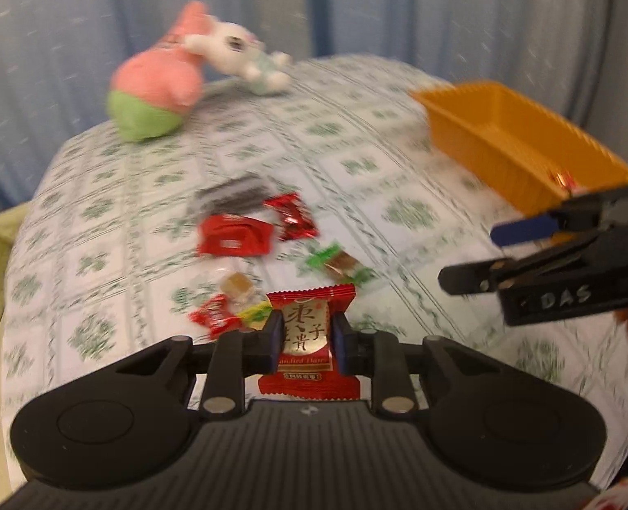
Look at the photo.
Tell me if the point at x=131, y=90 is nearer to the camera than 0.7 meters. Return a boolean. true
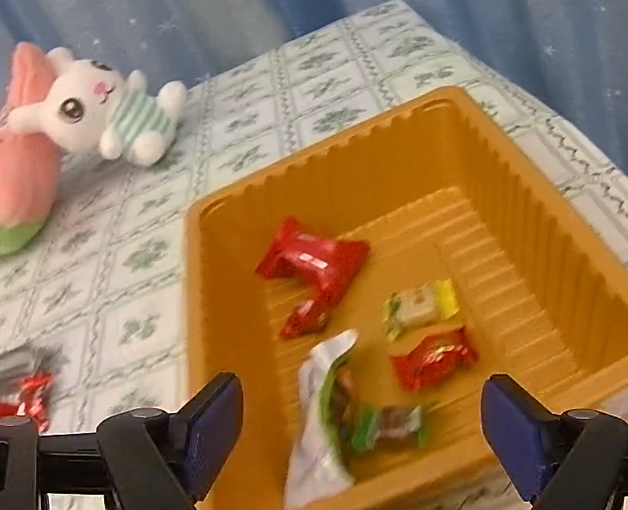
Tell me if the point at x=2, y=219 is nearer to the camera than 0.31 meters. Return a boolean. false
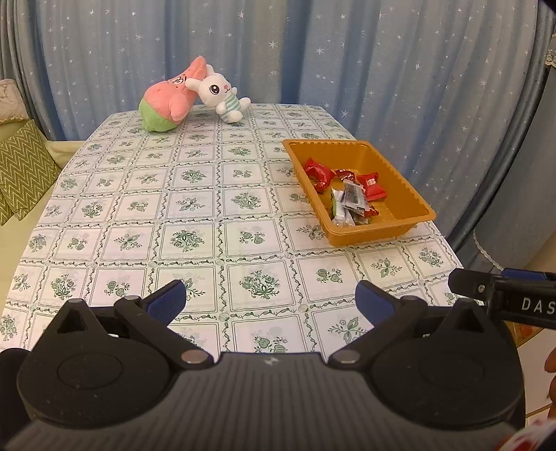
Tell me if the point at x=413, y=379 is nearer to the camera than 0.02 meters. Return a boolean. false
